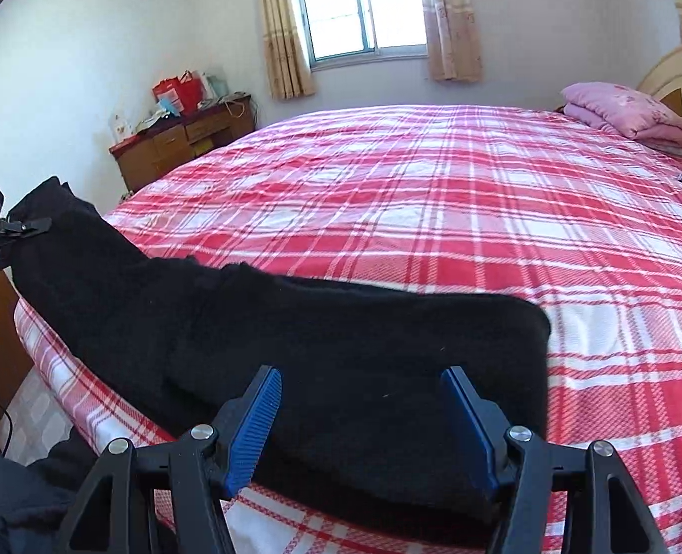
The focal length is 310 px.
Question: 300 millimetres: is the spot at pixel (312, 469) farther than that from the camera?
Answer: No.

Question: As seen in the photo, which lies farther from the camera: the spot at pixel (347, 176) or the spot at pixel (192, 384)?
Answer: The spot at pixel (347, 176).

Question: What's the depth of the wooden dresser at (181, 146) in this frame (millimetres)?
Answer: 1807 millimetres.

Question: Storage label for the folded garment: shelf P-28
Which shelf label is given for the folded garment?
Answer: The folded garment goes on shelf P-28.

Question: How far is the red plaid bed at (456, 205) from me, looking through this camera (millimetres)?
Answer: 341 millimetres.

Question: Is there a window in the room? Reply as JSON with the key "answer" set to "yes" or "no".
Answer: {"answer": "yes"}

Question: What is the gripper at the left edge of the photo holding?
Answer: a piece of black cloth

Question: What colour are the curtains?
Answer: The curtains are beige.

